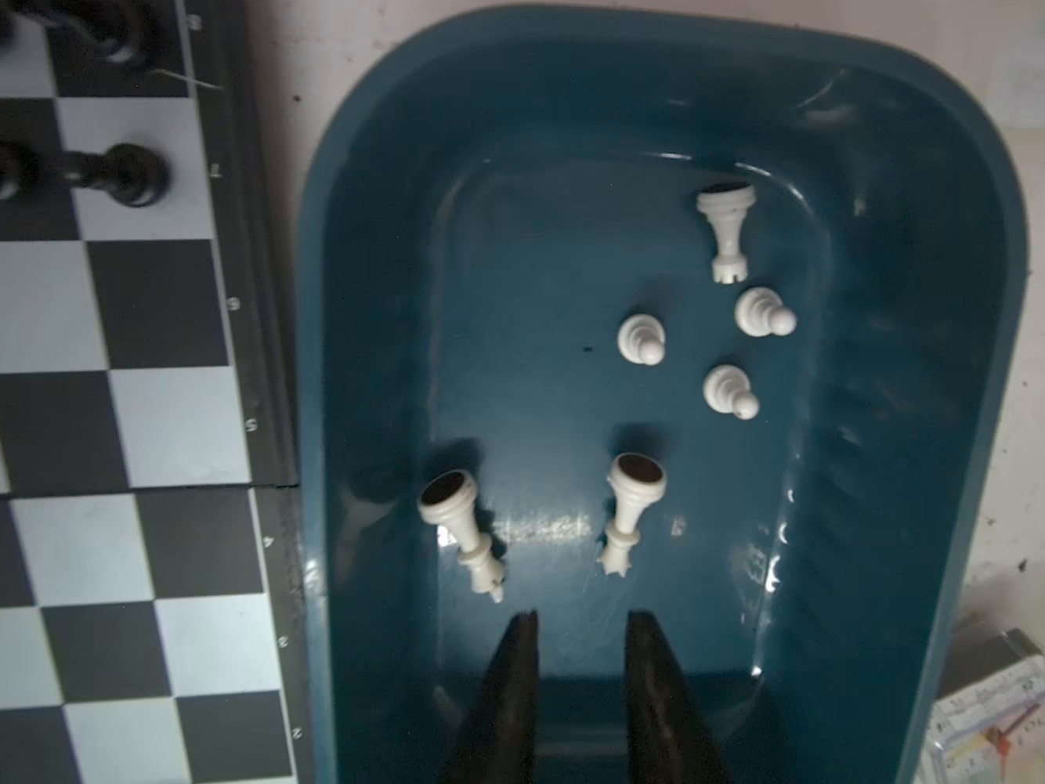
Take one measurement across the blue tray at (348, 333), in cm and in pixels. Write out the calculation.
Real size ~ 16.5 cm
Opposite edges: (300, 394), (1003, 394)
Size in pixels = 1003 - 300 = 703 px
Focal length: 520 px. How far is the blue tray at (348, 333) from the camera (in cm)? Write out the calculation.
Distance from the camera = focal length * real size / size in pixels = 520 * 16.5 / 703 = 12.2 cm
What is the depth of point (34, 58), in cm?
14.0
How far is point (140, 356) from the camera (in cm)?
15.7
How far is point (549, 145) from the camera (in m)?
0.17
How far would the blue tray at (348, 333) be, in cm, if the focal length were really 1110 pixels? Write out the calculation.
Distance from the camera = focal length * real size / size in pixels = 1110 * 16.5 / 703 = 26.1 cm
